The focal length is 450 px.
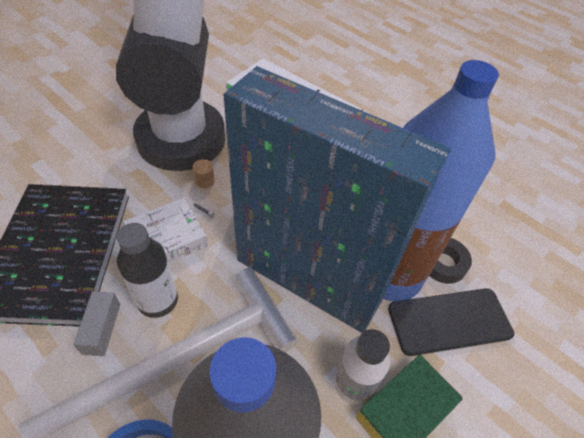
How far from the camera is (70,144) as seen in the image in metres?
0.72

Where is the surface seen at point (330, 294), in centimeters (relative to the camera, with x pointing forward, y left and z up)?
(52.6, -4.5, -8.7)

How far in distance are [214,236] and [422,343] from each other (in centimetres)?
30.2

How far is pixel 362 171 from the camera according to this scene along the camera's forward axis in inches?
14.19

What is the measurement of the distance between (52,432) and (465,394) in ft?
1.45

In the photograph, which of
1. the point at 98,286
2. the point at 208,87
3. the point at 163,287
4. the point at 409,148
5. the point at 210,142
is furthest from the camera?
the point at 208,87

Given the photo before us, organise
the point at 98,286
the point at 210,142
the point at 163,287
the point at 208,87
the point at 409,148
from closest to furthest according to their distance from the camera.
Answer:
the point at 409,148
the point at 163,287
the point at 98,286
the point at 210,142
the point at 208,87

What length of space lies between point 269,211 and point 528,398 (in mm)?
363

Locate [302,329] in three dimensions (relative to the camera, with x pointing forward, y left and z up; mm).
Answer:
(549, -13, -135)

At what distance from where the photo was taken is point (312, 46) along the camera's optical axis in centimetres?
92.3

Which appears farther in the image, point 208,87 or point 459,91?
point 208,87

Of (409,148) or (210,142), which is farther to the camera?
(210,142)

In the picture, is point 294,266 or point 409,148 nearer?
point 409,148

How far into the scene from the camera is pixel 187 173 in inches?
27.31

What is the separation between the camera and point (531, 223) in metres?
0.67

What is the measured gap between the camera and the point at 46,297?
0.54 m

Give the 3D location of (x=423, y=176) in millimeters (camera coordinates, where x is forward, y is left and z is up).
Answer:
(341, -99, 32)

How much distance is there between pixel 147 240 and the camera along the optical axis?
457mm

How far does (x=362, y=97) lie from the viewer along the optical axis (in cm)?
83.0

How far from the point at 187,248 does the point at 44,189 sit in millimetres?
232

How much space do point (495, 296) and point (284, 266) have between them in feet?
0.91

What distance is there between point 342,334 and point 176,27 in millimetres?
419

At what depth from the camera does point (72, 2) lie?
0.98m
